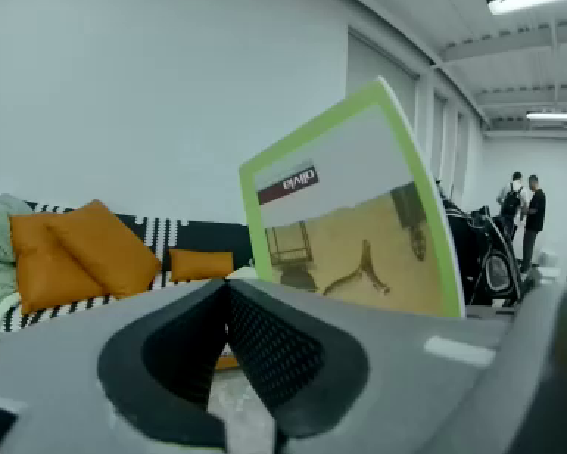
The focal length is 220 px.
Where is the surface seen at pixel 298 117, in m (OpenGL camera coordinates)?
(0.134, 0.772, -1.486)

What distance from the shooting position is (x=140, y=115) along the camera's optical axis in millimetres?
956

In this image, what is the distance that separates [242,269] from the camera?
4.176ft

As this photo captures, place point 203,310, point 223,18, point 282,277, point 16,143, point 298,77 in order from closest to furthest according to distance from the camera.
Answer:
point 203,310 < point 282,277 < point 16,143 < point 223,18 < point 298,77

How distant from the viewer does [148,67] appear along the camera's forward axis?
2.893 feet

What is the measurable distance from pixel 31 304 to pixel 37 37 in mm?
1462

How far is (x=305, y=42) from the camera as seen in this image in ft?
4.427

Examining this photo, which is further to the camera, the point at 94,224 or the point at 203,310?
the point at 94,224

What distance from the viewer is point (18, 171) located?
0.659 meters

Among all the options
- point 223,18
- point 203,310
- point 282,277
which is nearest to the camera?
point 203,310

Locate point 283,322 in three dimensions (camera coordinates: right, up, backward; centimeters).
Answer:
(0.1, -3.4, -8.0)

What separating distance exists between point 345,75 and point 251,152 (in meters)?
1.101

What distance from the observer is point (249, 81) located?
1.229 meters

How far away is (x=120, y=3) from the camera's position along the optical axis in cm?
64.0

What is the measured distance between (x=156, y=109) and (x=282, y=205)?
123.8cm

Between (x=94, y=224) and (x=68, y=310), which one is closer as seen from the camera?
(x=68, y=310)

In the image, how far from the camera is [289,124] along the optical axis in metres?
1.466

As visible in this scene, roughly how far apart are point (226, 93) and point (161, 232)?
947mm

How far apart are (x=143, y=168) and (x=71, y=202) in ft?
1.578

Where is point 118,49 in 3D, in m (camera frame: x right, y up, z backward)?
(-0.892, 0.981, -0.754)

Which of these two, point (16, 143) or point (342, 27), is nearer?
point (16, 143)

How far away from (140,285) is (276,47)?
170.1cm

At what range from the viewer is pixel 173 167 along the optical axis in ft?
3.760
